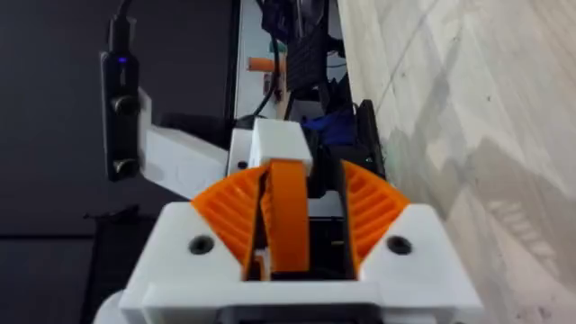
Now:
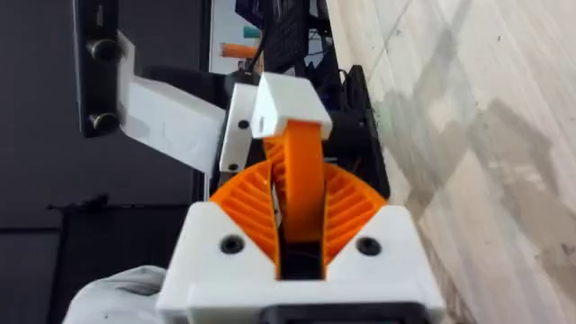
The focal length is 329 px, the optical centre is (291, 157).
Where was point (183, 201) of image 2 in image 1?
hidden
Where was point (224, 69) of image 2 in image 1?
[251, 85]
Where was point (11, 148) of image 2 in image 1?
[54, 160]
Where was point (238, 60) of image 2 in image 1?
[265, 74]
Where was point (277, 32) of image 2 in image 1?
[298, 54]
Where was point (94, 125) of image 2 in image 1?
[117, 169]
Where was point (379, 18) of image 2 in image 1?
[387, 58]
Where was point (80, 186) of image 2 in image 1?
[114, 196]
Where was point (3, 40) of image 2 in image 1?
[50, 59]
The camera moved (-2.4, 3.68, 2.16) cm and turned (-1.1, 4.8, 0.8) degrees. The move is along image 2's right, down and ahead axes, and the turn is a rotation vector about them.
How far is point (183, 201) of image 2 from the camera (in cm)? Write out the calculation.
Same point in image 1: hidden, so can't triangulate
Estimated depth ≈ 149.2 cm
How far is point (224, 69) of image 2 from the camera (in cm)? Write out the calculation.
Same point in image 1: (251, 85)
Lens distortion: small
With the camera's turn undone = (251, 85) rotated by (1.1, -4.8, -0.8) degrees = (221, 78)
Parallax in y = 78 - 69 = 9 px, too small to triangulate
Estimated depth ≈ 203.9 cm
